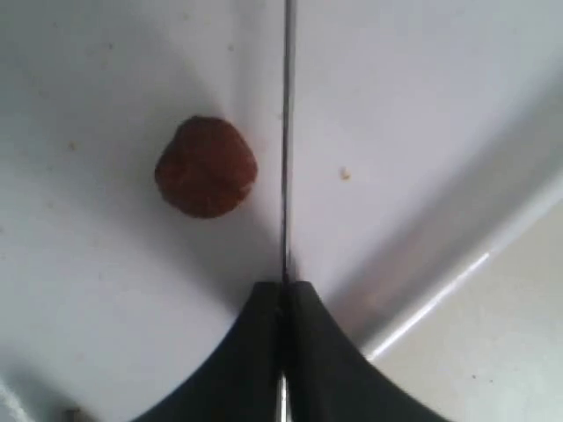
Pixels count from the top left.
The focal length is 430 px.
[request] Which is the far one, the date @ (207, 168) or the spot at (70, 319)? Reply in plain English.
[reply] The spot at (70, 319), it's more distant.
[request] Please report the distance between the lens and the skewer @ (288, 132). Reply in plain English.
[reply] Around 4.4 inches.
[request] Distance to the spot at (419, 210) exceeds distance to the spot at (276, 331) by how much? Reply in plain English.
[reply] About 0.9 inches further away.
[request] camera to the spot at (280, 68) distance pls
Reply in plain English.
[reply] Its depth is about 4.3 inches.
